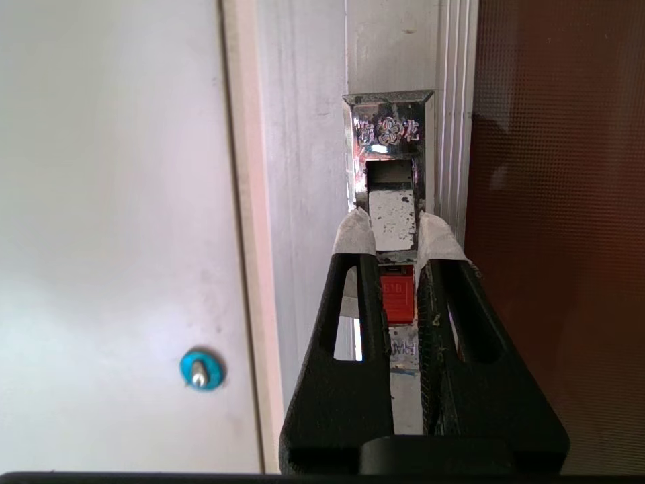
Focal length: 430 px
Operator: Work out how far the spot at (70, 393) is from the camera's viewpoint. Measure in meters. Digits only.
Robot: 0.524
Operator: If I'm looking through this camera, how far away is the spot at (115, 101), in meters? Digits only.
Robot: 0.409
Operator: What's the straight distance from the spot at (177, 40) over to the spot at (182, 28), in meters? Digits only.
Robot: 0.011
